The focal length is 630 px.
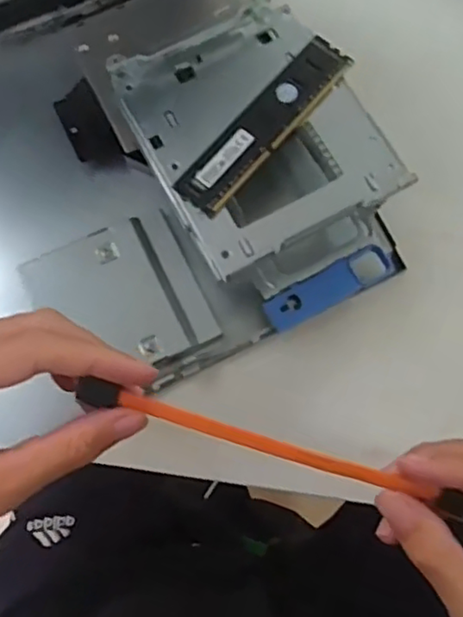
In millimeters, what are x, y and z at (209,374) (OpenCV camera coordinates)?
(-14, 41, 393)

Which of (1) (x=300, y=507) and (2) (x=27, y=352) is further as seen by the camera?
(1) (x=300, y=507)

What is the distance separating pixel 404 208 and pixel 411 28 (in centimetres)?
14.5

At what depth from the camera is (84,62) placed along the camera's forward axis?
423mm

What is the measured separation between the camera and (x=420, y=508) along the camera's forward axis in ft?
0.880

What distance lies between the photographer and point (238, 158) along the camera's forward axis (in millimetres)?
364

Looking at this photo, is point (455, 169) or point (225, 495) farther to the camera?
point (225, 495)

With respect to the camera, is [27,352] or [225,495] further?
[225,495]

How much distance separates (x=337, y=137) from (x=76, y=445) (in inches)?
9.12

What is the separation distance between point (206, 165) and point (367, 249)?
0.365 ft

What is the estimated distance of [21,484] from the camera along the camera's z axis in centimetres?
25.4

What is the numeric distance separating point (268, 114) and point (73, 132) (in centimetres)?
13.4

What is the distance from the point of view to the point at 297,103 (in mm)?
371

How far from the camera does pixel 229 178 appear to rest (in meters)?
0.361

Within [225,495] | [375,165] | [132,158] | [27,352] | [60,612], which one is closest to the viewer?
[27,352]

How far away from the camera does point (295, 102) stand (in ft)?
1.217

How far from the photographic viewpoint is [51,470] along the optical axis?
257mm

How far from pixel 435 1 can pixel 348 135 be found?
0.662ft

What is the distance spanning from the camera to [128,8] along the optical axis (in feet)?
1.426

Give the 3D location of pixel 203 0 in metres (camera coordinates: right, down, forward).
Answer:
(-0.019, -0.214, 0.435)

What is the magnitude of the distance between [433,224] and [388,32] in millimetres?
162

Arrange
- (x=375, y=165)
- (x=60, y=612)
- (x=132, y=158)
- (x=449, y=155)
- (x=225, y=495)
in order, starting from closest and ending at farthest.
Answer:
(x=375, y=165)
(x=132, y=158)
(x=60, y=612)
(x=449, y=155)
(x=225, y=495)

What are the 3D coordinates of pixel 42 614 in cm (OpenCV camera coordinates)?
(-14.5, 23.5, 48.1)
